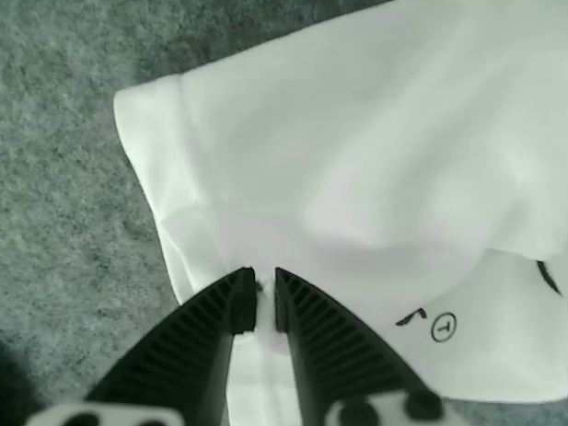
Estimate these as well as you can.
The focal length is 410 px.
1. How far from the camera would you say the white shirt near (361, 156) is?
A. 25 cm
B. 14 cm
B
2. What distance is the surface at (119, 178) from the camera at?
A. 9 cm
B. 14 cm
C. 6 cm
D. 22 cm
B
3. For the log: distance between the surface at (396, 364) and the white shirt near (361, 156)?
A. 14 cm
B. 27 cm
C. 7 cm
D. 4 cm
C
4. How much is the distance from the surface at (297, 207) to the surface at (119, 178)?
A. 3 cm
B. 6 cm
B
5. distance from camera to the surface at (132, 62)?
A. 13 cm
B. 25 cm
A
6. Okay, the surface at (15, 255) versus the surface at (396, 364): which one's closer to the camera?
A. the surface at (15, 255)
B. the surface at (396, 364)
B
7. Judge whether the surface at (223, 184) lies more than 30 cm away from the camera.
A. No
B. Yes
A
